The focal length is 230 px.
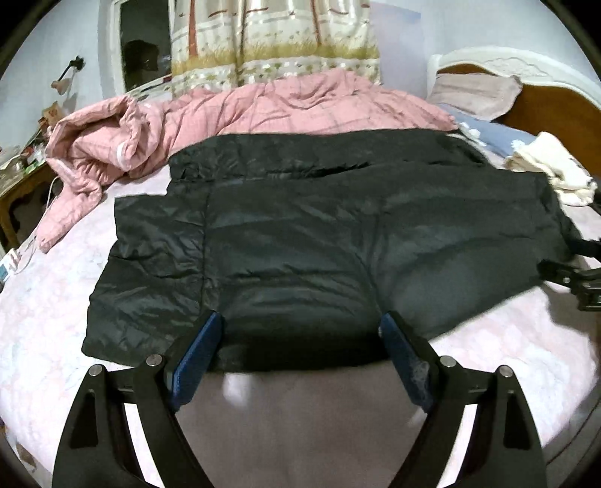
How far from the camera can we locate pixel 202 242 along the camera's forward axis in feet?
0.49

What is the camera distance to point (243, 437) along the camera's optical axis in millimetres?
79

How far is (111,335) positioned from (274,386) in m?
0.11

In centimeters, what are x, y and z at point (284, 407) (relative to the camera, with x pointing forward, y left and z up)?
(9.2, 0.7, -7.5)

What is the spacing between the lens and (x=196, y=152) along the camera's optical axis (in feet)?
0.91

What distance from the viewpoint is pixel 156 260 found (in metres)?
0.14

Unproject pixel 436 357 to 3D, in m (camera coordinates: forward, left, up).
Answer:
(0.066, -0.050, -0.039)

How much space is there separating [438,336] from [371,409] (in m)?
0.06

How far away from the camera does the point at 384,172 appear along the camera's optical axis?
193 millimetres

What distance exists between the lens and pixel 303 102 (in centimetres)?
66.2

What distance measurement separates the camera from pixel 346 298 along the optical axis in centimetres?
12.1

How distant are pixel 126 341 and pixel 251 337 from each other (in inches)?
3.34

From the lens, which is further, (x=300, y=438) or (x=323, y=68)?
(x=323, y=68)

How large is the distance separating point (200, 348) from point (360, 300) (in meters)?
0.08

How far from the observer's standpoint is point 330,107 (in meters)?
0.58

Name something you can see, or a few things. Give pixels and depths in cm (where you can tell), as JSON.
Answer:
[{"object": "cluttered side table", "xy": [19, 188]}, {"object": "crumpled pink quilt", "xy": [263, 109], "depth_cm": 58.9}, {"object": "wooden headboard", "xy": [544, 109]}, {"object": "black puffy jacket", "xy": [301, 225], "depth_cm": 15.5}, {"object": "pink bed sheet", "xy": [45, 300]}]

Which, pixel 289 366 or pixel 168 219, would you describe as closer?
pixel 289 366

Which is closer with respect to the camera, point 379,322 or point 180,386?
point 180,386
